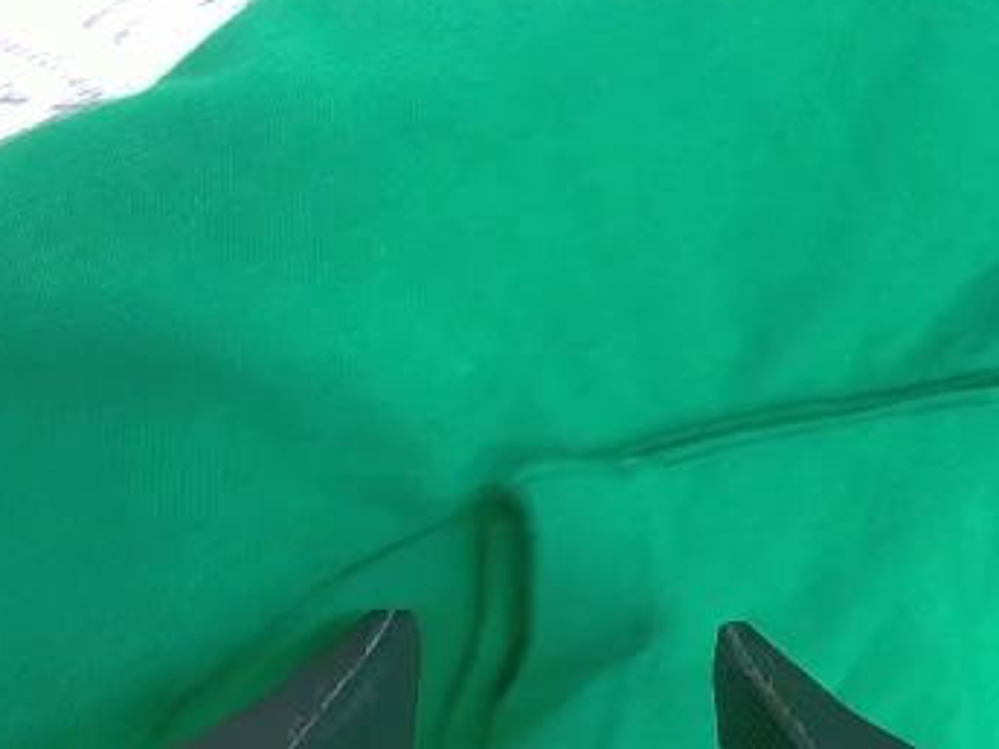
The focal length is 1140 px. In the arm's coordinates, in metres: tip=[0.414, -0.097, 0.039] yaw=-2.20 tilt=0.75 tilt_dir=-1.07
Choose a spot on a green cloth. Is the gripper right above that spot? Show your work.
Green cloth: at (823, 146)
Going straight down, the gripper lands at: (523, 614)
Offset right in the picture ≈ 0.046 m
Offset up in the picture ≈ 0.066 m
Picture right, in the arm's axes = (cos(yaw), sin(yaw)) = (cos(-2.20), sin(-2.20)) = (-0.589, -0.808)
Picture up, in the arm's axes = (-sin(yaw), cos(yaw)) = (0.808, -0.589)
Move = offset right × picture right + offset up × picture up = 0.046 × (-0.589, -0.808) + 0.066 × (0.808, -0.589) = (0.026, -0.076) m
New position = tip + move = (0.414, -0.097) + (0.026, -0.076) = (0.440, -0.173) m
Length of the move = √(0.026² + (-0.076)²) = 0.080 m
Lined up (within 0.02 m)? 0.080 ≥ 0.02, so no
